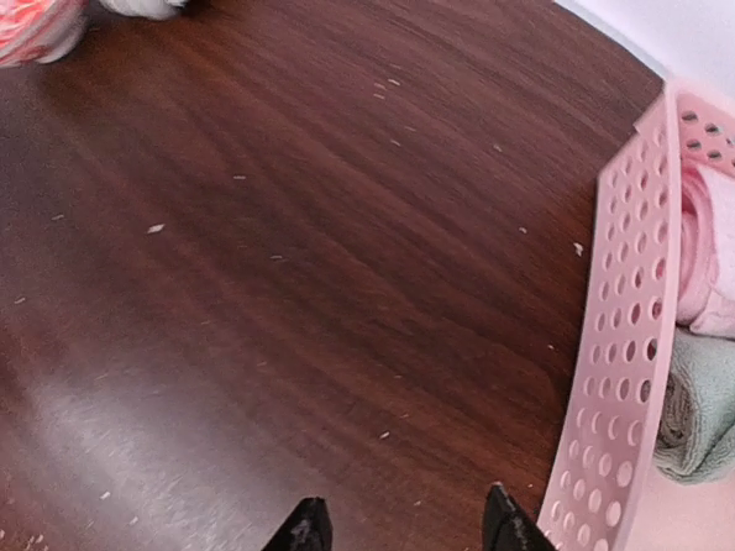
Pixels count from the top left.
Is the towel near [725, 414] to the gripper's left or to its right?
right
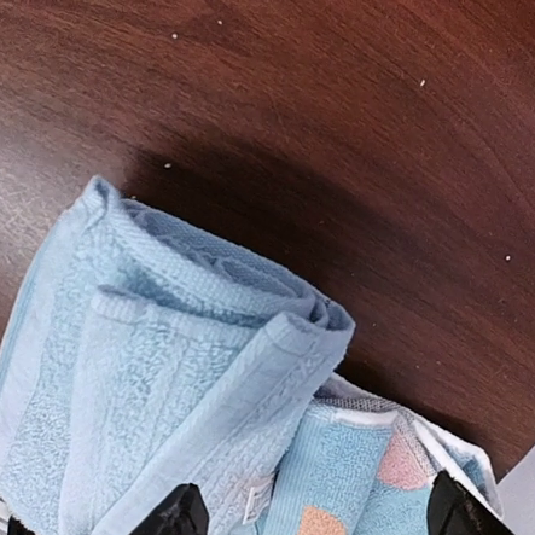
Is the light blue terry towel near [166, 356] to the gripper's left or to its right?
left
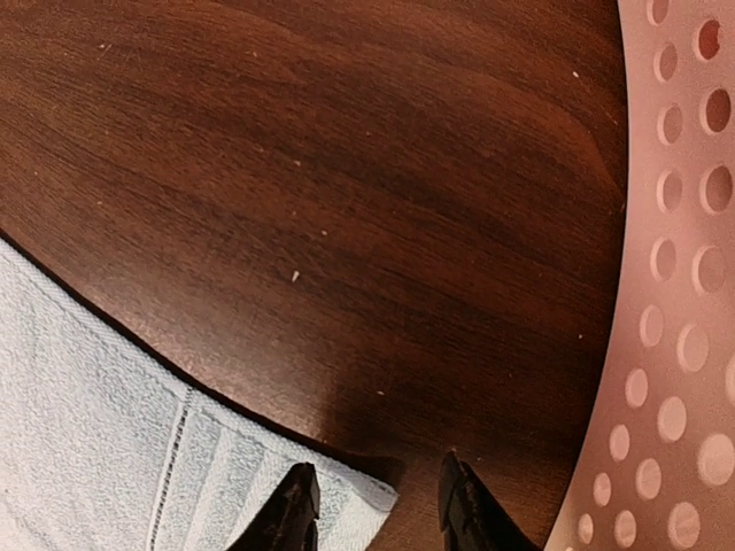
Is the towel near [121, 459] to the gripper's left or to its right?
left
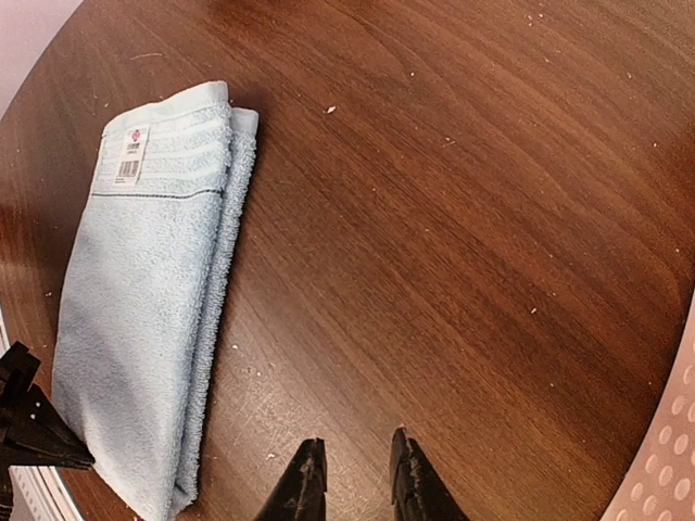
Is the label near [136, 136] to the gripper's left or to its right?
left
